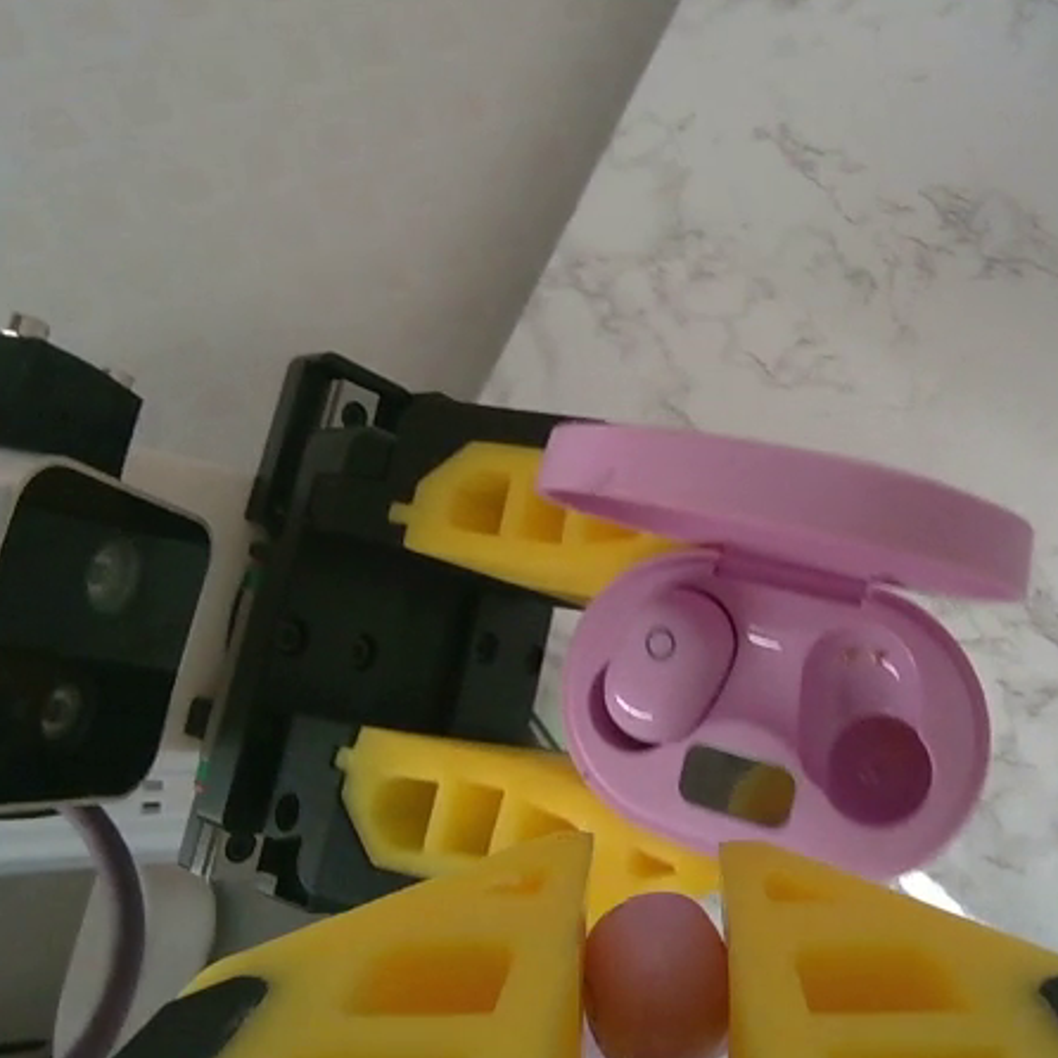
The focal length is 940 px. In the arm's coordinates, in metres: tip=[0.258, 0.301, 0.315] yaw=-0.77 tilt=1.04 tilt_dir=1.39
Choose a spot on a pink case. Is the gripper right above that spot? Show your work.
Pink case: at (850, 691)
Where the gripper would land: (656, 877)
Error right in the image ≈ 0.003 m
Error up in the image ≈ 0.023 m
Image right, in the arm's axes = (cos(yaw), sin(yaw)) = (cos(-0.77), sin(-0.77)) = (0.718, -0.696)
Image up, in the arm's axes = (-sin(yaw), cos(yaw)) = (0.696, 0.718)
Move = error right × image right + error up × image up = 0.003 × (0.718, -0.696) + 0.023 × (0.696, 0.718) = (0.018, 0.014) m
Target = tip + move = (0.258, 0.301) + (0.018, 0.014) = (0.276, 0.315) m
Length of the move = √(0.018² + 0.014²) = 0.023 m
Lined up (within 0.02 m)? 0.023 ≥ 0.02, so no
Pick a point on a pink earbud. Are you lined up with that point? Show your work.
Pink earbud: at (665, 674)
Where the gripper would land: (656, 877)
Error right in the image ≈ -0.014 m
Error up in the image ≈ 0.025 m
Image right, in the arm's axes = (cos(yaw), sin(yaw)) = (cos(-0.77), sin(-0.77)) = (0.718, -0.696)
Image up, in the arm's axes = (-sin(yaw), cos(yaw)) = (0.696, 0.718)
Move = error right × image right + error up × image up = -0.014 × (0.718, -0.696) + 0.025 × (0.696, 0.718) = (0.007, 0.028) m
Target = tip + move = (0.258, 0.301) + (0.007, 0.028) = (0.265, 0.329) m
Length of the move = √(0.007² + 0.028²) = 0.029 m
Lined up (within 0.02 m)? 0.029 ≥ 0.02, so no
